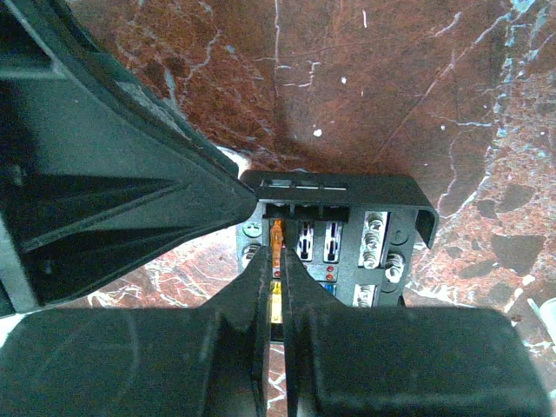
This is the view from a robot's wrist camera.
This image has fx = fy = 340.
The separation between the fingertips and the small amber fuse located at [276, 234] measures 0.3 inches.
